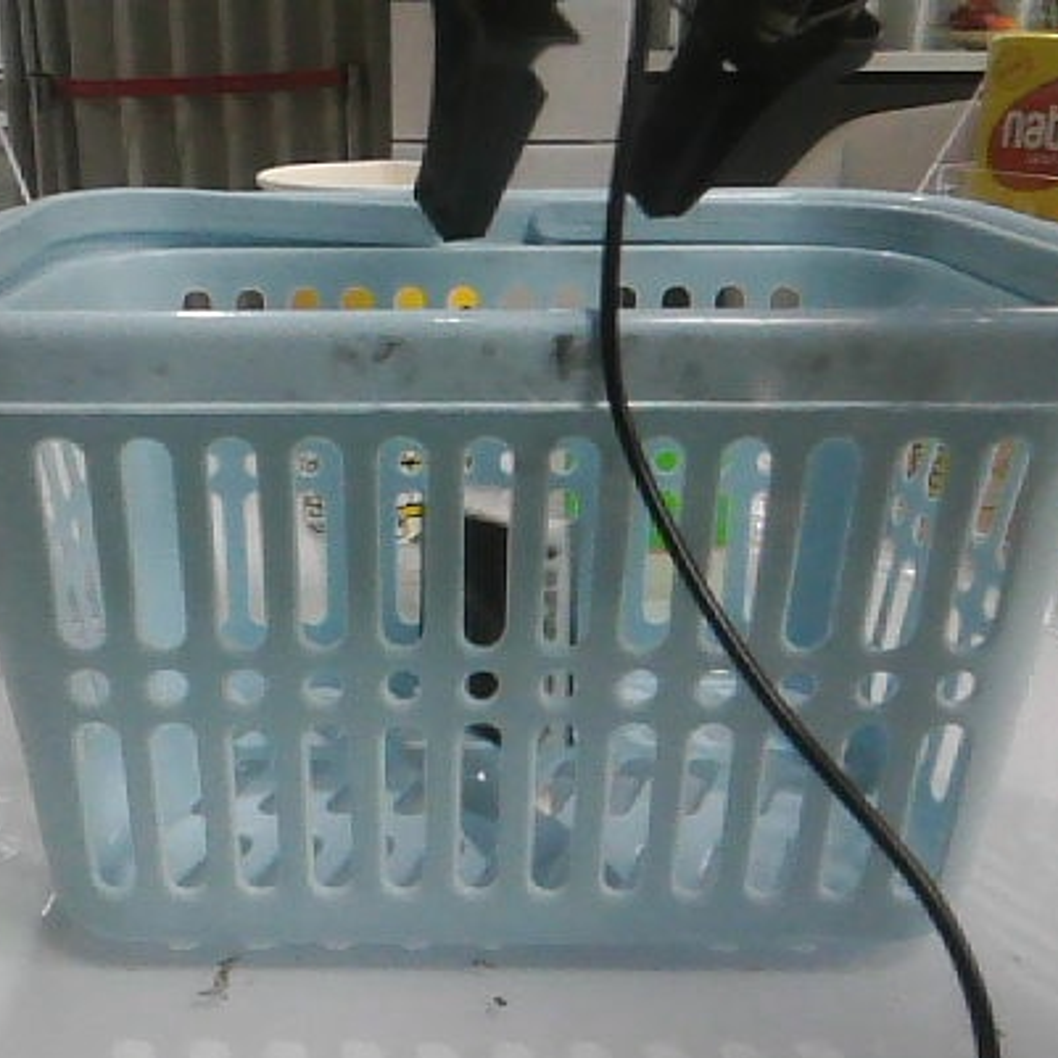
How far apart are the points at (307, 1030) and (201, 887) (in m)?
0.046
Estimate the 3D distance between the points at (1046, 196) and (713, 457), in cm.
46.0
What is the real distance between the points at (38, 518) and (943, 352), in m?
0.197
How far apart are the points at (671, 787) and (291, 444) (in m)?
0.128
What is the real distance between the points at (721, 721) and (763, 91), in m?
0.168
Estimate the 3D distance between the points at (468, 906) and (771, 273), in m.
0.257
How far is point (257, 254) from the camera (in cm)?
46.3
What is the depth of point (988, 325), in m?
0.255
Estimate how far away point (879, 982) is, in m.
0.353
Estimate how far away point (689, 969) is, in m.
0.359
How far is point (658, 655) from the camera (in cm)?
30.8
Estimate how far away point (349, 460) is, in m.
0.288
